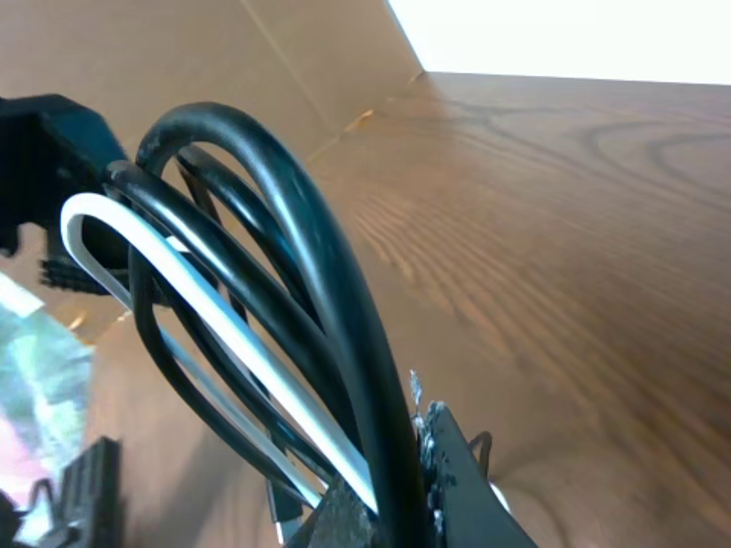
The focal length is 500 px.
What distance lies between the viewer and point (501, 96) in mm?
697

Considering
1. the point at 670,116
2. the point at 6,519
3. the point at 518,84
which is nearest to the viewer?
the point at 6,519

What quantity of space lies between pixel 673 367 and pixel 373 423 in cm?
30.9

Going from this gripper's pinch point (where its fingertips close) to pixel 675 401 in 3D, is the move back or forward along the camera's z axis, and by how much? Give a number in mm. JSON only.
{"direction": "forward", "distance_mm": 189}

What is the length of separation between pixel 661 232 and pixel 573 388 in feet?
0.502

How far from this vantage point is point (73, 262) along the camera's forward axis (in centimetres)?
18.8

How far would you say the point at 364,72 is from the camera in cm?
92.7

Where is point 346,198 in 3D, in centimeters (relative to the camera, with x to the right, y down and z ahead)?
(-2.7, -11.3, 74.3)

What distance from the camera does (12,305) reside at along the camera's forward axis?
33.92 inches

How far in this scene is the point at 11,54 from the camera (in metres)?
0.736

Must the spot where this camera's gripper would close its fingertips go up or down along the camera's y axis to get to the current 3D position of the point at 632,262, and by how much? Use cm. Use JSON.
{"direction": "up", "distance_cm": 4.3}

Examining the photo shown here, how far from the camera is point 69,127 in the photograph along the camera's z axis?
0.548 ft

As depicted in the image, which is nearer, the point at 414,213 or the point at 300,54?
the point at 414,213

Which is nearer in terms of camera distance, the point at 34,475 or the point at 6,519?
the point at 6,519

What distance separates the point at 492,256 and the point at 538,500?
0.775 ft

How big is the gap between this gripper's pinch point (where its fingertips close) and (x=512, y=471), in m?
0.254

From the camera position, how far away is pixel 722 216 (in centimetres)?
35.2

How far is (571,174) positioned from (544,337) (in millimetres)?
204

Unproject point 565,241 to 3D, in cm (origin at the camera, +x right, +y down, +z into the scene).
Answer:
(17.8, -2.9, 42.7)

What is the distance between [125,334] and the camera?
0.855 metres

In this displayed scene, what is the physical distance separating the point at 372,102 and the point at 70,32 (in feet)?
1.614

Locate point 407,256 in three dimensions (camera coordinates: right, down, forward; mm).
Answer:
(48, -20, 551)

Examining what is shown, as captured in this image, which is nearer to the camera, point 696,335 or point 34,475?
point 696,335

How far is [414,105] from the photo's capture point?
85.7 centimetres

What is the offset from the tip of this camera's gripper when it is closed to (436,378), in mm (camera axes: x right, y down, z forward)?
(52, 51, 309)

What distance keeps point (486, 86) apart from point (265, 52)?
382 mm

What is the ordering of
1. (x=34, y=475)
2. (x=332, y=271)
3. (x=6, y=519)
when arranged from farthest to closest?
(x=34, y=475)
(x=6, y=519)
(x=332, y=271)
